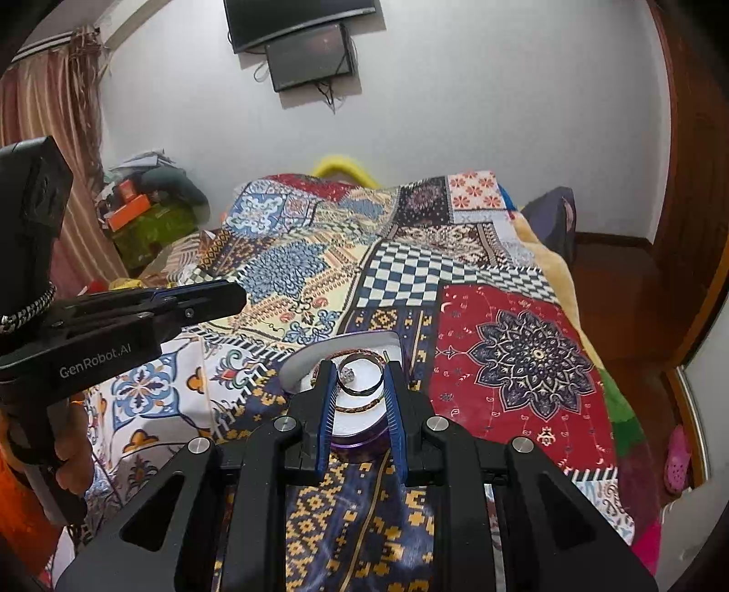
### please estimate depth for the spot at (325, 170)
Give it in metres.
1.33

### Is the camera more than 0.1 metres away from the spot at (148, 379)?
yes

### In three-dimensional space, how far apart are the spot at (402, 318) and the spot at (331, 98)? Give it in metres.
1.31

### Now find how far the spot at (325, 170) is from the spot at (179, 336). Give it in metres.
1.27

### Need depth of the spot at (179, 336) from the camera. Give it in metres.
0.28

### Depth reading at the spot at (227, 216)? Give it in metres.
0.60

### Camera-to-spot at (416, 343) range? Give it in metres.
0.24

### Distance of the spot at (148, 379) relative to the spot at (416, 343)? Give it in metres.
0.26

